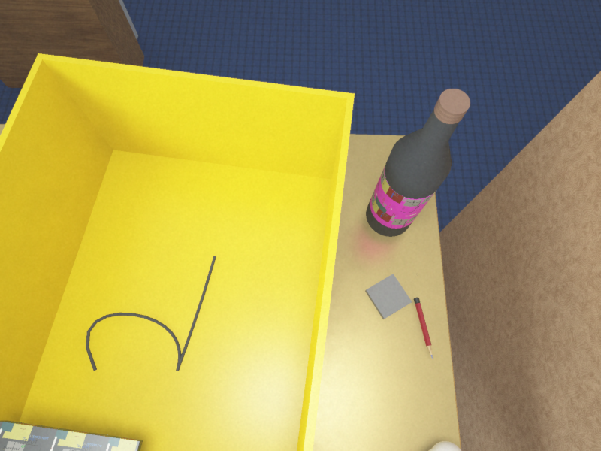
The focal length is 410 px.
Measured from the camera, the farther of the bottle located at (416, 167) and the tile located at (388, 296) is the tile.
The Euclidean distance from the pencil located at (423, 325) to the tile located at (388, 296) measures 6.6 centimeters.
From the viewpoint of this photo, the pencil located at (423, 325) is 61.8 centimeters away.
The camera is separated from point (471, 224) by 102.5 centimeters.
